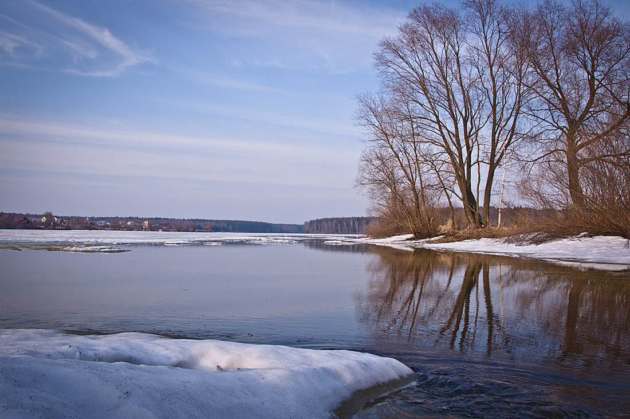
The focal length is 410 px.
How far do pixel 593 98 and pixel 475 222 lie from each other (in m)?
7.92

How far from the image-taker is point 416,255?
15945 mm

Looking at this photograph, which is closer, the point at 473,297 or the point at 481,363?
the point at 481,363

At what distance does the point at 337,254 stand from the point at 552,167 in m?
9.40

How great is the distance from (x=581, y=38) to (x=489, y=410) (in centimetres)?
2002

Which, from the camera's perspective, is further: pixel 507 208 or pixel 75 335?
pixel 507 208

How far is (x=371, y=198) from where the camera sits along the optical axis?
32.9 metres

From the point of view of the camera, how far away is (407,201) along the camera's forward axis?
29391mm

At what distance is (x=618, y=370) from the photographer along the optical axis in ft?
11.1

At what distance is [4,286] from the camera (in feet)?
23.4

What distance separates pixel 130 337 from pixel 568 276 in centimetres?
903

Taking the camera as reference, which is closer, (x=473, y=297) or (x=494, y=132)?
(x=473, y=297)

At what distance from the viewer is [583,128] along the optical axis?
17.3 m

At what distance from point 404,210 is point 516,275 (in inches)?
742

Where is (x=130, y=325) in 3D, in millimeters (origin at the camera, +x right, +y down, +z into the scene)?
(-2117, 1326, 4660)

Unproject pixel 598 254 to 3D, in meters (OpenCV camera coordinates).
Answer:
(9.20, 1.45, 13.18)

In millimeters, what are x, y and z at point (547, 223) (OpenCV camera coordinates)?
(9029, 557, 15805)

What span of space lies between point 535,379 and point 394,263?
9.46m

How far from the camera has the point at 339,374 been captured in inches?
118

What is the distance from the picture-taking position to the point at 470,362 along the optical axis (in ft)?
11.6

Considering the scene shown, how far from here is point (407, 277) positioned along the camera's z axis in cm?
920

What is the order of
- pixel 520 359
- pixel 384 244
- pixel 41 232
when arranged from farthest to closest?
1. pixel 41 232
2. pixel 384 244
3. pixel 520 359

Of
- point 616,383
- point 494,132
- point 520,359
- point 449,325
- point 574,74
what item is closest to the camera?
point 616,383
